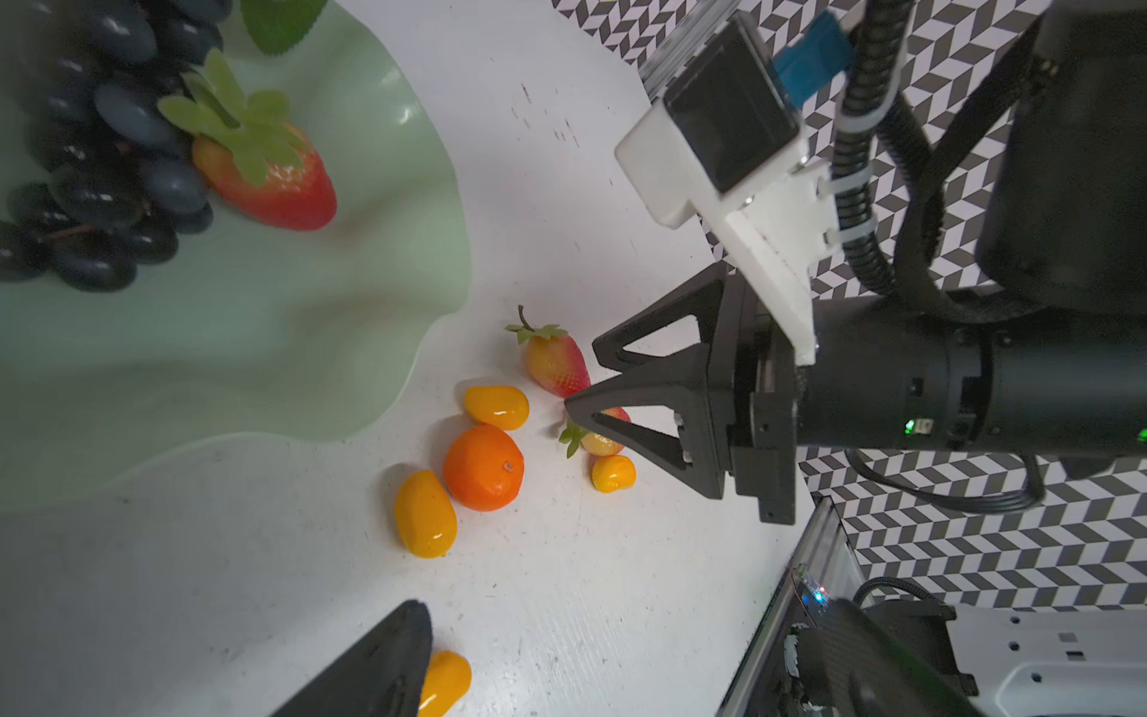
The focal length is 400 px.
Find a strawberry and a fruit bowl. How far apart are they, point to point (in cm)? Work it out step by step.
Strawberry: pixel (555, 362), depth: about 26.1 cm
Fruit bowl: pixel (269, 334), depth: about 16.5 cm
Offset in the image plane: about 10.9 cm
Depth offset = 26.1 - 16.5 = 9.6 cm
Distance = sqrt(offset in the image plane^2 + depth offset^2) = sqrt(10.9^2 + 9.6^2) = 14.5 cm
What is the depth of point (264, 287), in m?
0.171
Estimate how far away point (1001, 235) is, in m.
0.108
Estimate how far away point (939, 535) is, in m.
0.562
